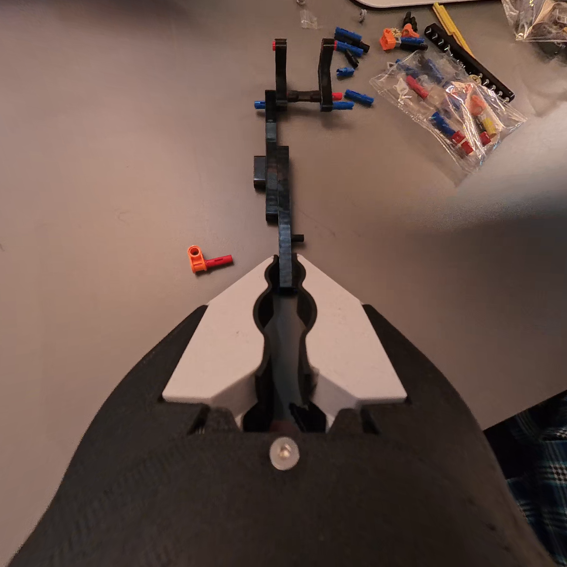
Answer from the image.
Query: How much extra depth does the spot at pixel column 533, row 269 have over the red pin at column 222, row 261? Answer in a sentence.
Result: Along the optical axis, the spot at pixel column 533, row 269 is offset behind the red pin at column 222, row 261 by 32 millimeters.
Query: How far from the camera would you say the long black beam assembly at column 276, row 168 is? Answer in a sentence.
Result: The estimated depth of the long black beam assembly at column 276, row 168 from the camera is 159 millimeters.
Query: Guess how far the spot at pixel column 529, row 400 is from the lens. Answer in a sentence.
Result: From the lens, the spot at pixel column 529, row 400 is about 152 millimeters away.
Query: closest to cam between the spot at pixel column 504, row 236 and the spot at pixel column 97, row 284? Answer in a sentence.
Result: In this photo, of the spot at pixel column 504, row 236 and the spot at pixel column 97, row 284, the one closer to the camera is the spot at pixel column 97, row 284.
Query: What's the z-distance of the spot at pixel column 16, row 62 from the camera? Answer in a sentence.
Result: The spot at pixel column 16, row 62 is at a depth of 168 millimeters.
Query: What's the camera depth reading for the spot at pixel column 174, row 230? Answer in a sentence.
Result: The spot at pixel column 174, row 230 has a depth from the camera of 153 millimeters.
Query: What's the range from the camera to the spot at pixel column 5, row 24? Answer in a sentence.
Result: Relative to the camera, the spot at pixel column 5, row 24 sits at a depth of 174 millimeters.
